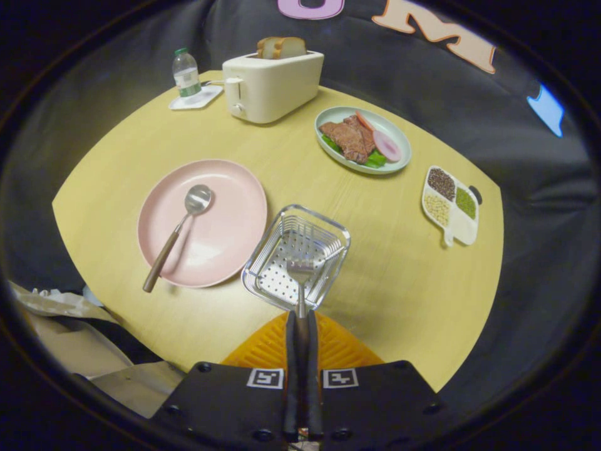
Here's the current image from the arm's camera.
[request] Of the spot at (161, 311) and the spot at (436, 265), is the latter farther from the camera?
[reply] yes
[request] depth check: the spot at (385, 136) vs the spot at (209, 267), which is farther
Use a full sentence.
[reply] Comparing the spot at (385, 136) with the spot at (209, 267), the object at greater depth is the spot at (385, 136).
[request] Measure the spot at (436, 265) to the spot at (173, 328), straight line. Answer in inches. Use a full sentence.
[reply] The estimated distance from the spot at (173, 328) to the spot at (436, 265) is 17.8 inches.
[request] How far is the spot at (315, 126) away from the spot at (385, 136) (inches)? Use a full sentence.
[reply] distance from the spot at (315, 126) to the spot at (385, 136) is roughly 6.1 inches
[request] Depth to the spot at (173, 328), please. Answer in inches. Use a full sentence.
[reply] The spot at (173, 328) is at a depth of 9.2 inches.
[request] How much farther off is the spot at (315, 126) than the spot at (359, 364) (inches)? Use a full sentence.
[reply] Seen from the camera, the spot at (315, 126) lies further off than the spot at (359, 364) by about 10.8 inches.
